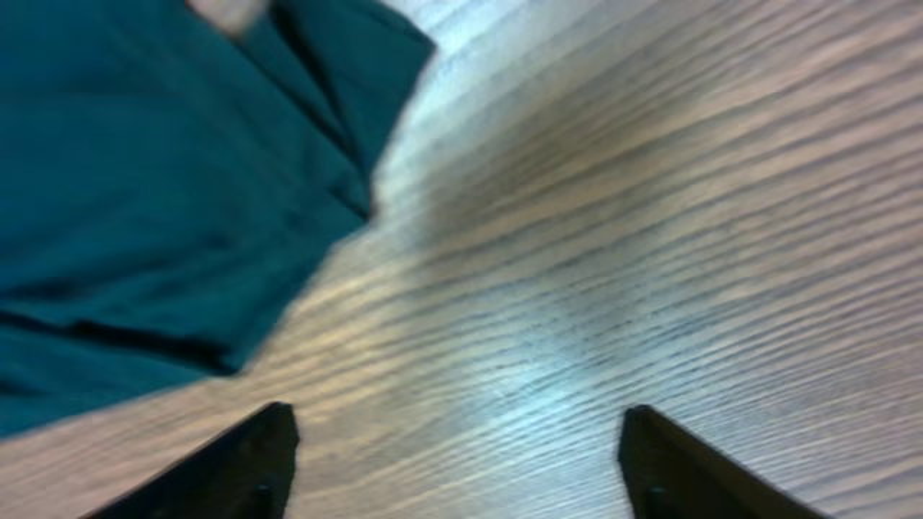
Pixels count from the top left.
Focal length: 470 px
From the fingertips, the distance to the garment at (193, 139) comes to 145 mm.
